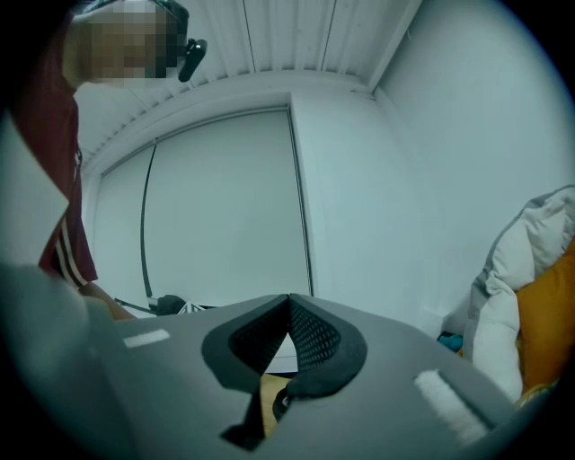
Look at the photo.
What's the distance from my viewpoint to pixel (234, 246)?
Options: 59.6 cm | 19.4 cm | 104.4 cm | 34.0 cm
104.4 cm
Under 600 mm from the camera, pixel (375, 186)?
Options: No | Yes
No
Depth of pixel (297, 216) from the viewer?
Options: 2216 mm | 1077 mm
1077 mm
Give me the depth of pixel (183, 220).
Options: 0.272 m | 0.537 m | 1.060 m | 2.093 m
1.060 m
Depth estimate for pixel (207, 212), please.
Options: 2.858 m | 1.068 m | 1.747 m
1.068 m
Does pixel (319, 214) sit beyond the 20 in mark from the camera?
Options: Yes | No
Yes
